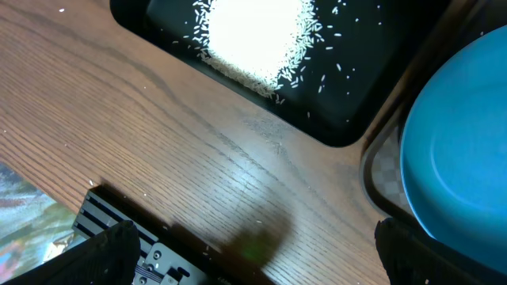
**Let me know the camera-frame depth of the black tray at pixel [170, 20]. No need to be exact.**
0.27 m or so.

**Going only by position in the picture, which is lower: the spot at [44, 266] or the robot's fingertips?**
The spot at [44, 266] is lower in the picture.

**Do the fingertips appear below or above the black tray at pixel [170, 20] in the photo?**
The fingertips appear below the black tray at pixel [170, 20] in the photo.

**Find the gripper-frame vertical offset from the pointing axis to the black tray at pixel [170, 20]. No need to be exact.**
Move the gripper 0.07 m up.

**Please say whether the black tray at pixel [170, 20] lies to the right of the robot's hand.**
Nope

